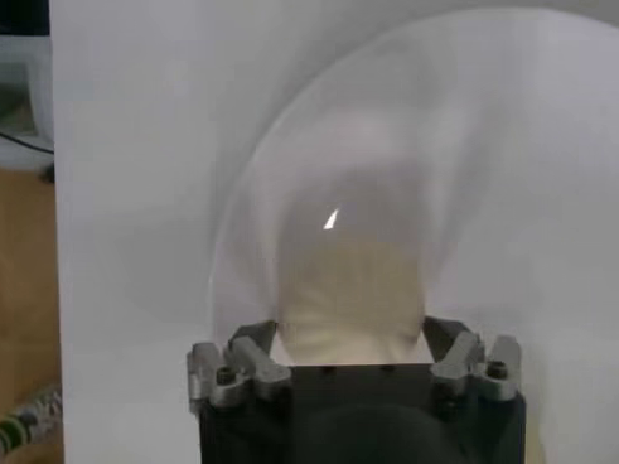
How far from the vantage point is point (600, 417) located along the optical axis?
0.244 m

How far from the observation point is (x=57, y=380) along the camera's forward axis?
41.07 inches

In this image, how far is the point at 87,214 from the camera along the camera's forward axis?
0.817 ft

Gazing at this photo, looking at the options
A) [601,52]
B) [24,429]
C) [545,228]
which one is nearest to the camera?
[601,52]

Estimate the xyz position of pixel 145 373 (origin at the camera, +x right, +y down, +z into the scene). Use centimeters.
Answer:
(-9.8, 8.5, 25.4)

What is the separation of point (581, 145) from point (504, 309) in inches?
4.15

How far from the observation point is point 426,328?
22.6cm

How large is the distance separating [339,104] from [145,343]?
17.9 cm

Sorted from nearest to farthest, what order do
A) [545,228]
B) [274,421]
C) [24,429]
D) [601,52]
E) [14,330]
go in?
[274,421]
[601,52]
[545,228]
[24,429]
[14,330]

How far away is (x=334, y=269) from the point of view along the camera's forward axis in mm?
237

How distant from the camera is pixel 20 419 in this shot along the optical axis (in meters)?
0.942

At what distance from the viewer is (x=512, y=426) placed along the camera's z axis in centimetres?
13.4

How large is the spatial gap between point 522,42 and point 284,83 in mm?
130

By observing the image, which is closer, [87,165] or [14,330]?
[87,165]

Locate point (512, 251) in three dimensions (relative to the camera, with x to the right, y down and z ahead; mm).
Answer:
(122, 12, 240)

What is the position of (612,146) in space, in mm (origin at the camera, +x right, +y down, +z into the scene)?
(174, -49, 225)

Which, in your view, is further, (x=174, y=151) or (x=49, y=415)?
(x=49, y=415)

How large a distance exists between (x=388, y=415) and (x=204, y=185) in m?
0.166

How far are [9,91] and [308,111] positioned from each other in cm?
90.3

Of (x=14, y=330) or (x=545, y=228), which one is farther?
(x=14, y=330)

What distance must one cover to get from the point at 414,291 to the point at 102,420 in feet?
0.665

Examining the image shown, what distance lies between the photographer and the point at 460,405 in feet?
0.467

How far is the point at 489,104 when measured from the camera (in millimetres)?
224
